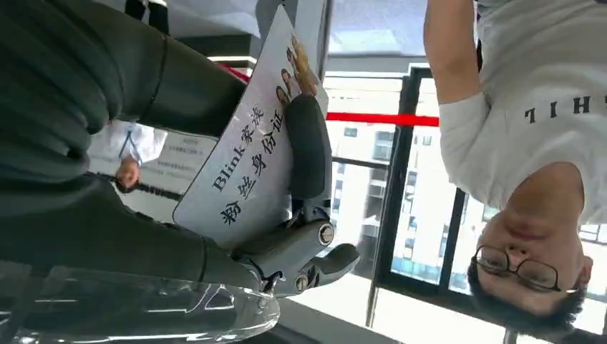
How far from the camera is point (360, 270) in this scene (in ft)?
11.14

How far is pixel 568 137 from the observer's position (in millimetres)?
574

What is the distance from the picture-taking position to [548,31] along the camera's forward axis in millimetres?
620

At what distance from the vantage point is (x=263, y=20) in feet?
3.89

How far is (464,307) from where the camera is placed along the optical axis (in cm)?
286.0

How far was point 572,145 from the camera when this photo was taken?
1.879ft

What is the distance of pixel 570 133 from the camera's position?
0.57 metres
